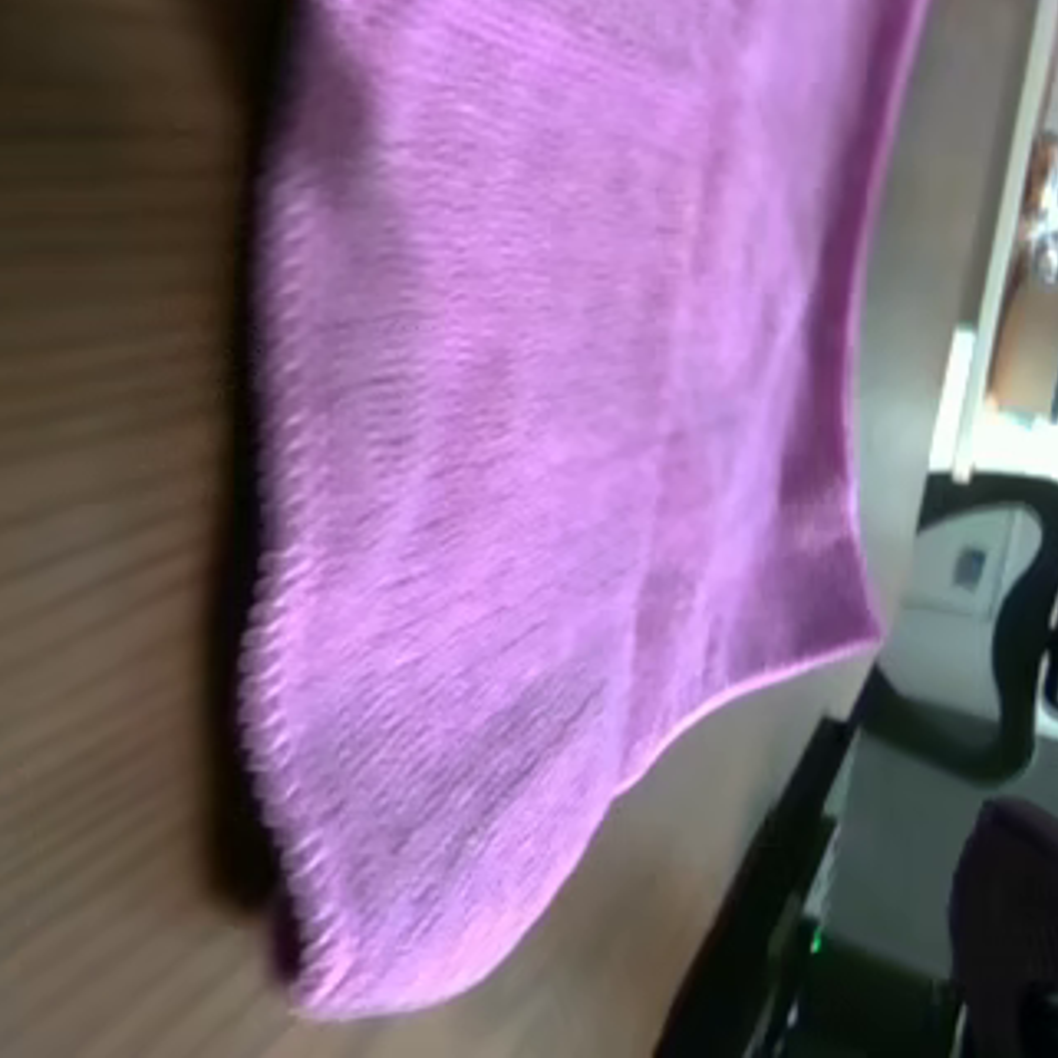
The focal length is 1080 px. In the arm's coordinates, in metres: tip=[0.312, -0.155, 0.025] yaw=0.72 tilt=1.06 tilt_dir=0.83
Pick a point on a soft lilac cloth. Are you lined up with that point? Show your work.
Soft lilac cloth: pixel (601, 47)
Going straight down, the gripper lands at: (118, 717)
Offset right in the picture ≈ 0.108 m
Offset up in the picture ≈ 0.069 m
Picture right, in the arm's axes = (cos(yaw), sin(yaw)) = (cos(0.72), sin(0.72)) = (0.752, 0.659)
Picture up, in the arm's axes = (-sin(yaw), cos(yaw)) = (-0.659, 0.752)
Move = offset right * picture right + offset up * picture up = 0.108 * (0.752, 0.659) + 0.069 * (-0.659, 0.752) = (0.036, 0.123) m
New position = tip + move = (0.312, -0.155) + (0.036, 0.123) = (0.348, -0.032) m
Distance to move = sqrt(0.036^2 + 0.123^2) = 0.128 m
Lined up (within 0.02 m)? 0.128 >= 0.02, so no
